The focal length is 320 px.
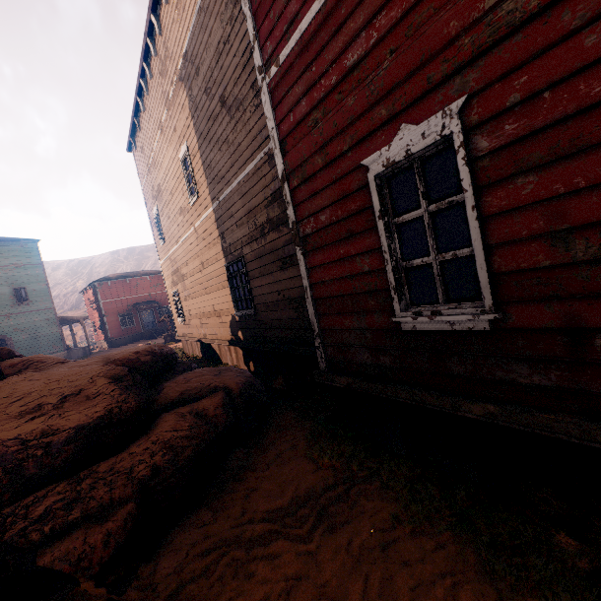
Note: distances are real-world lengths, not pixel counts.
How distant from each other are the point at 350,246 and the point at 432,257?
996 millimetres

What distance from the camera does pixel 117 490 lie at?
10.7 feet

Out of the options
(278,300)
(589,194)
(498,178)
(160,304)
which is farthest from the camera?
(160,304)

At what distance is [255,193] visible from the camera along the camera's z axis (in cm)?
693

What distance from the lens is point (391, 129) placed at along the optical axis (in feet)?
9.27

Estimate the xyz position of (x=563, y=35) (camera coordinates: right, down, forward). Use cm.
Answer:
(149, -150, 179)

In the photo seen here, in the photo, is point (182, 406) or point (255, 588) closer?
point (255, 588)

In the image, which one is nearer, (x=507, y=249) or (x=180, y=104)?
(x=507, y=249)

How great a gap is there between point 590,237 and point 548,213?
276mm

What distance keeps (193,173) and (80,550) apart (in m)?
9.46

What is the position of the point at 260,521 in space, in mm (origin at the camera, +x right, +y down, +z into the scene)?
(-410, 2288, 3240)

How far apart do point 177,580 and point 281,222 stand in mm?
5419

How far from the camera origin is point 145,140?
14072 millimetres

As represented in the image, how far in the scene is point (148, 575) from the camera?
2849mm

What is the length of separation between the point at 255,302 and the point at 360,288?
490 centimetres

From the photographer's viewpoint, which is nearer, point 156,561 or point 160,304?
point 156,561

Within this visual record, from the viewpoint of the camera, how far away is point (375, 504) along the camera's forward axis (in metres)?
3.10

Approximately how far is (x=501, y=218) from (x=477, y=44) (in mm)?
1177

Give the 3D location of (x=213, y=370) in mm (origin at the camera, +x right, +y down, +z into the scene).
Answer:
(-1801, 1461, 6548)

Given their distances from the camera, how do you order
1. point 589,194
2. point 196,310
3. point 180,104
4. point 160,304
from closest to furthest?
point 589,194, point 180,104, point 196,310, point 160,304

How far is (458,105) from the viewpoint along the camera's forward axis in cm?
230

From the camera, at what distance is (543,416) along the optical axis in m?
2.17

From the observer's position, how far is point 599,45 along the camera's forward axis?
1678 millimetres
